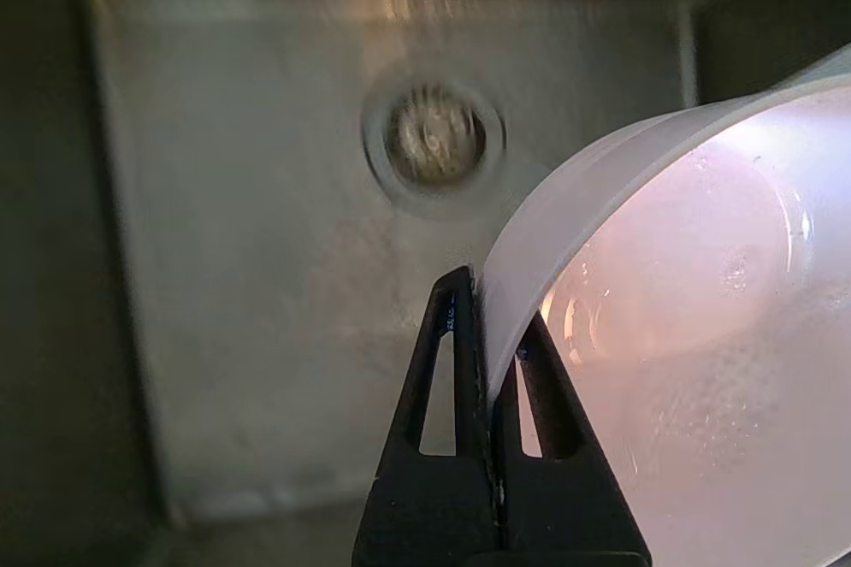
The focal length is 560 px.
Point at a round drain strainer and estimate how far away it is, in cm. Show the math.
Location: (434, 138)
Edge pixels: (434, 67), (434, 216)
Size in the image = 216 - 67 = 149 px
True size ≈ 11.5 cm
Distance from the camera = focal length * true size / size in the image = 560 * 11.5 / 149 = 43.2 cm
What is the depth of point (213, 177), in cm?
40.2
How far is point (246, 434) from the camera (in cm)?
42.1
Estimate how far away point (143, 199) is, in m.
0.39
